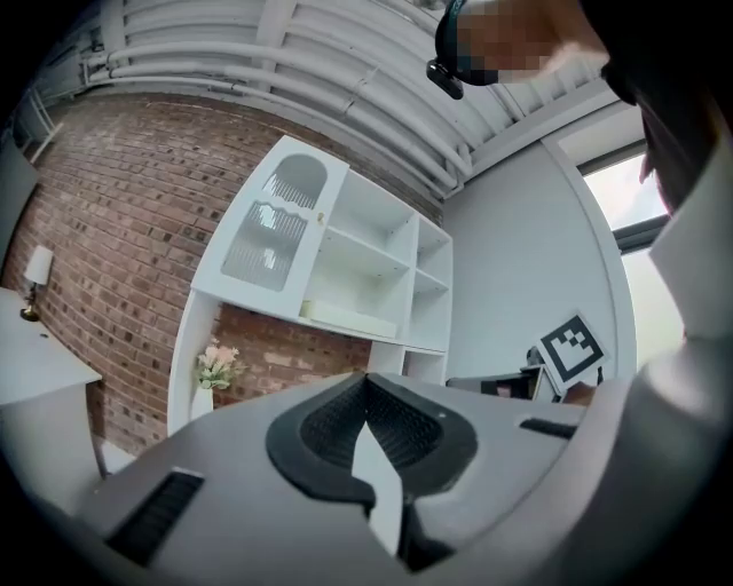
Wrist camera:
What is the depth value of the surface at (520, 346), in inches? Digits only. 29.3
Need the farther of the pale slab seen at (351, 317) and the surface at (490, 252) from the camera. surface at (490, 252)
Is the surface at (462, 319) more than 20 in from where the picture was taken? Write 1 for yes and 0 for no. 1
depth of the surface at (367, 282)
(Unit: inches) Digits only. 34.7
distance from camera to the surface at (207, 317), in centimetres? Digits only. 46.0
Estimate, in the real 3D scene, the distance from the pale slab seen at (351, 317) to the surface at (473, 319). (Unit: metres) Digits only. 0.911
